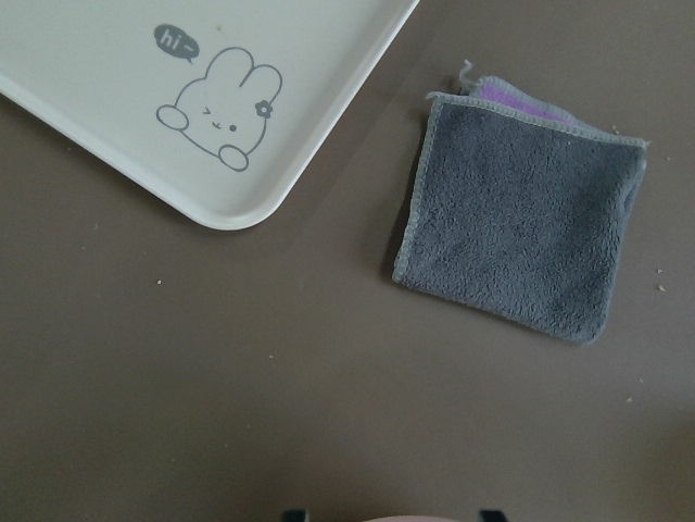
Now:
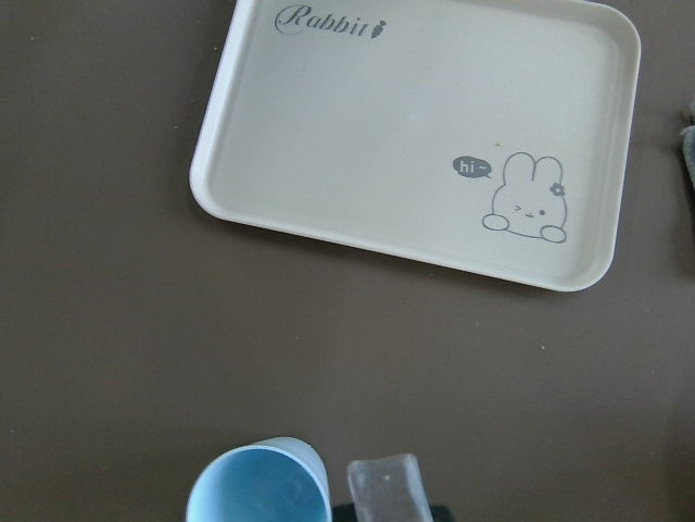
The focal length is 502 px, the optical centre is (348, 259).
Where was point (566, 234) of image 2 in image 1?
[248, 163]
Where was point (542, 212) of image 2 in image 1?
[233, 128]
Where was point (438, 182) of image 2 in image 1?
[127, 43]
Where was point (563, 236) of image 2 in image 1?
[243, 164]
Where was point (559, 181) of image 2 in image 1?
[271, 100]
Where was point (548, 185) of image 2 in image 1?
[256, 100]
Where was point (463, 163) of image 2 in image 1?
[167, 33]
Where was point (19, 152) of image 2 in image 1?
out of view
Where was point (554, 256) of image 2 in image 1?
[222, 183]
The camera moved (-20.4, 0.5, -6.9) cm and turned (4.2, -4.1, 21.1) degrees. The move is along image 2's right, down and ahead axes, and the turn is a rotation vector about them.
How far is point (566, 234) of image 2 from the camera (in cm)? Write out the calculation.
Match in image 1: (248, 163)
Lens distortion: small
Without the rotation = (248, 163) rotated by (-4.2, 4.1, -21.1) degrees = (264, 236)
Parallax in x = 264 - 566 = -302 px
Pixels from centre = 264 - 348 = -84 px
Depth = (focal length * move right - pixels from centre * move ahead) / parallax = (502 * (-20.4) - (-84) * (-6.9)) / (-302) = (-10240.8 - 579.6) / (-302) = -10820.4 / (-302) = 35.8 cm
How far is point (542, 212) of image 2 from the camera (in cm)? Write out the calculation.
Match in image 1: (233, 128)
Lens distortion: small
Without the rotation = (233, 128) rotated by (-4.2, 4.1, -21.1) degrees = (239, 210)
Parallax in x = 239 - 542 = -303 px
Pixels from centre = 239 - 348 = -109 px
Depth = (focal length * move right - pixels from centre * move ahead) / parallax = (502 * (-20.4) - (-109) * (-6.9)) / (-303) = (-10240.8 - 752.1) / (-303) = -10992.9 / (-303) = 36.3 cm
